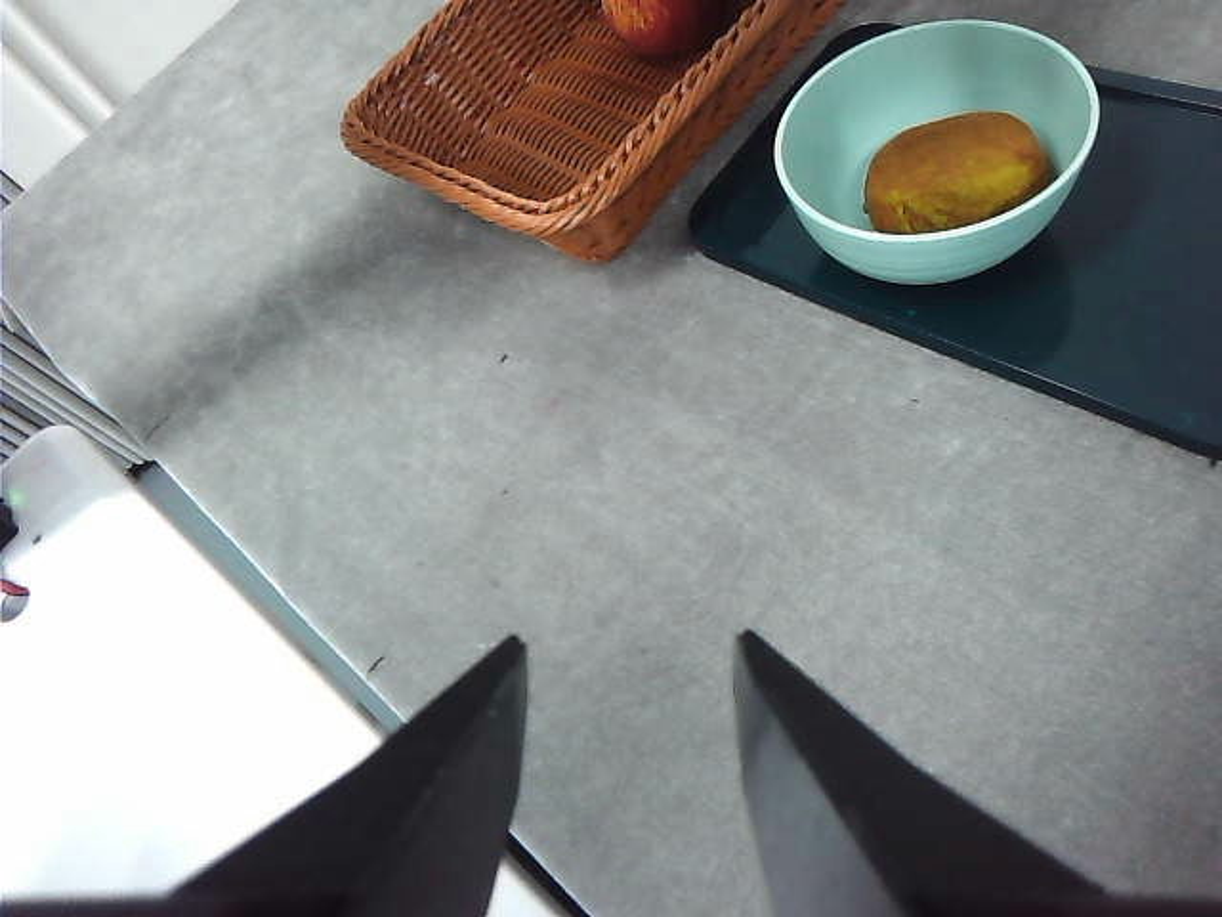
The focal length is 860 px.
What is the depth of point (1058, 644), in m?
0.289
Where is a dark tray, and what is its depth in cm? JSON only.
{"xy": [1100, 316], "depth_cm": 33.8}
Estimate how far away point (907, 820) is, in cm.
7.5
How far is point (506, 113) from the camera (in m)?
0.516
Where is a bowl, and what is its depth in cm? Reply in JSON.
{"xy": [919, 75], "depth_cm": 37.8}
